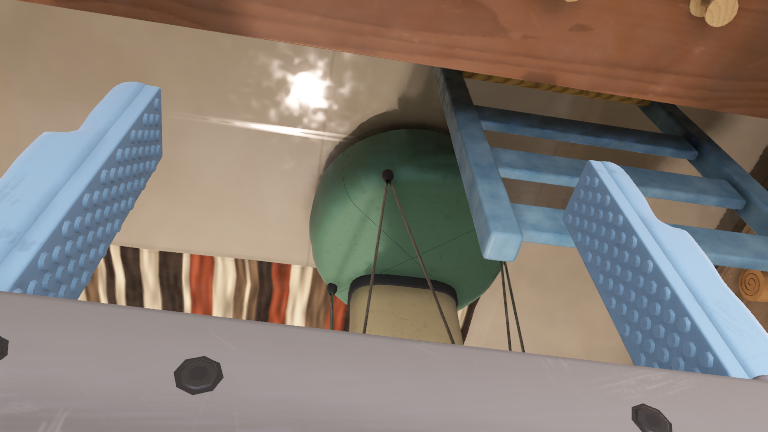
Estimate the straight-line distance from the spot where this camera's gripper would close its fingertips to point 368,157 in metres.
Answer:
1.235

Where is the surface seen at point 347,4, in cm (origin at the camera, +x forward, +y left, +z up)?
(56.3, 3.6, 20.9)

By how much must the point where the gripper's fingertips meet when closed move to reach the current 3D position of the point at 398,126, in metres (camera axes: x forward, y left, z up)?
(1.326, -0.039, 0.216)

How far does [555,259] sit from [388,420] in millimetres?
1776

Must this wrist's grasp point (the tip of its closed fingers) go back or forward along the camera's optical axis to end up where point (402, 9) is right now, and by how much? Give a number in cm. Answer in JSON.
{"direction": "forward", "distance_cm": 41.5}

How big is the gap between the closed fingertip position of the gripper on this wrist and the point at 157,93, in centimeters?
5.7

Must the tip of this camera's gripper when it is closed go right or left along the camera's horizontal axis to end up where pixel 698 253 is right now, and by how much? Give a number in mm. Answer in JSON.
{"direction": "right", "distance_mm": 69}

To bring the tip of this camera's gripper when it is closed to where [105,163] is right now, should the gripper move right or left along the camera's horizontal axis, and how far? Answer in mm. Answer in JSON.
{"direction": "left", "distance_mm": 52}

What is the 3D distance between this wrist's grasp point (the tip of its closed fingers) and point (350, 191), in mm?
1204

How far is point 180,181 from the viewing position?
1.555 m

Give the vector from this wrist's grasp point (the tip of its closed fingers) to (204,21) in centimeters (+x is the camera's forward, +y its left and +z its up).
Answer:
(41.7, 17.7, 17.8)

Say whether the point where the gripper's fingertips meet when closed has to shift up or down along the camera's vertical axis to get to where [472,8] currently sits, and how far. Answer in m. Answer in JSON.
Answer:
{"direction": "up", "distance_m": 0.191}

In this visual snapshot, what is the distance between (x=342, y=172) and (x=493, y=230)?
88.4 centimetres

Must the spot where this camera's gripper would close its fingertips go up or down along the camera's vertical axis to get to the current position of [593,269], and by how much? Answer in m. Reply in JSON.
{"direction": "down", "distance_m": 0.029}

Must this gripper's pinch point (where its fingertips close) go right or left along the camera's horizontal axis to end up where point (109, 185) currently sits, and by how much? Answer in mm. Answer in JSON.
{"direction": "left", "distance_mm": 53}

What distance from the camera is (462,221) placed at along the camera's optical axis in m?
1.389

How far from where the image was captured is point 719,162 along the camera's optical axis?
798 mm

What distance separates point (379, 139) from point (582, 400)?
139.0 centimetres

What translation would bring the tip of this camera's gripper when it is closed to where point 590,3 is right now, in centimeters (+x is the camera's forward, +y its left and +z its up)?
(41.7, -20.7, 19.6)

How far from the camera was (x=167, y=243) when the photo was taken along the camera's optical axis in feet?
5.497
